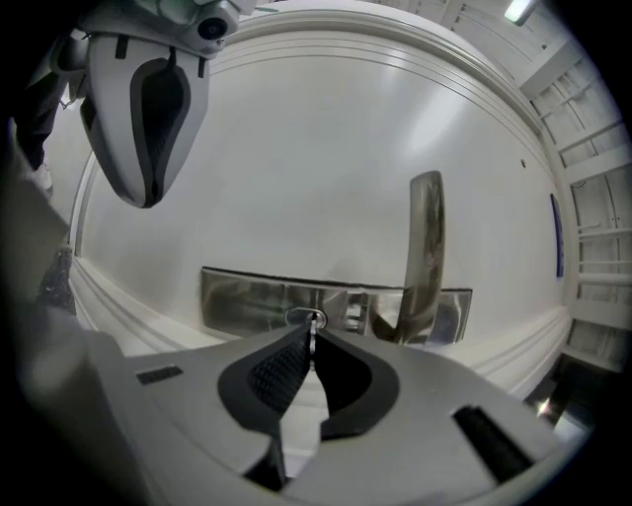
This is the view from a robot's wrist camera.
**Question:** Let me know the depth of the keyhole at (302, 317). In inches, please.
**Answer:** Somewhere near 5.0 in.

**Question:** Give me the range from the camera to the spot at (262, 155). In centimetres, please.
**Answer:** 14.9 cm from the camera.

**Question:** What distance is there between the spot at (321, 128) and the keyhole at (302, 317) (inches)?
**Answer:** Straight line: 8.2 in.

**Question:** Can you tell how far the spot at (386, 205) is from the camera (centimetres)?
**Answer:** I'd say 14.2 cm.

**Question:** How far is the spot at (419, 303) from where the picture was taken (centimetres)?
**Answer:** 7.4 cm.

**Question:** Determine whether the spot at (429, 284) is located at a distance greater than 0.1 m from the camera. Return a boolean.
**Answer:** False

